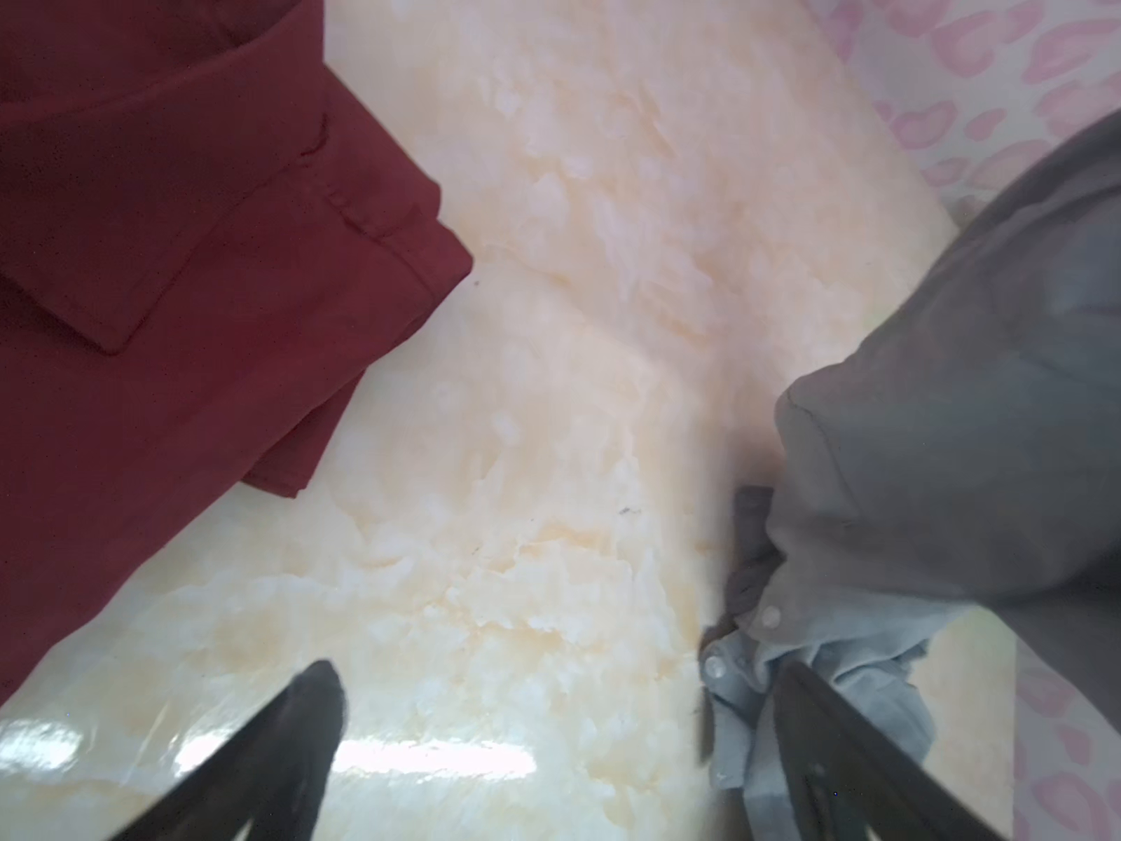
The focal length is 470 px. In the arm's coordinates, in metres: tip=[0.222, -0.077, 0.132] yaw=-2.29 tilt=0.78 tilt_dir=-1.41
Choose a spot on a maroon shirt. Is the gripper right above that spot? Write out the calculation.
Maroon shirt: pixel (176, 243)
Spot straight below the gripper: (388, 577)
Gap right in the picture ≈ -0.077 m
Gap up in the picture ≈ 0.114 m
Picture right, in the arm's axes = (cos(yaw), sin(yaw)) = (cos(-2.29), sin(-2.29)) = (-0.659, -0.752)
Picture up, in the arm's axes = (-sin(yaw), cos(yaw)) = (0.752, -0.659)
Move = gap right * picture right + gap up * picture up = -0.077 * (-0.659, -0.752) + 0.114 * (0.752, -0.659) = (0.136, -0.017) m
Goal = tip + move = (0.222, -0.077) + (0.136, -0.017) = (0.358, -0.094) m
Length of the move = sqrt(0.136^2 + (-0.017)^2) = 0.137 m
Lined up (within 0.02 m)? 0.137 >= 0.02, so no
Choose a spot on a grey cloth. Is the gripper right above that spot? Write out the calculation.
Grey cloth: pixel (1063, 375)
Spot straight below the gripper: (388, 577)
Gap right in the picture ≈ 0.162 m
Gap up in the picture ≈ 0.069 m
Picture right, in the arm's axes = (cos(yaw), sin(yaw)) = (cos(-2.29), sin(-2.29)) = (-0.659, -0.752)
Picture up, in the arm's axes = (-sin(yaw), cos(yaw)) = (0.752, -0.659)
Move = gap right * picture right + gap up * picture up = 0.162 * (-0.659, -0.752) + 0.069 * (0.752, -0.659) = (-0.055, -0.167) m
Goal = tip + move = (0.222, -0.077) + (-0.055, -0.167) = (0.167, -0.244) m
Length of the move = sqrt((-0.055)^2 + (-0.167)^2) = 0.176 m
Lined up (within 0.02 m)? 0.176 >= 0.02, so no
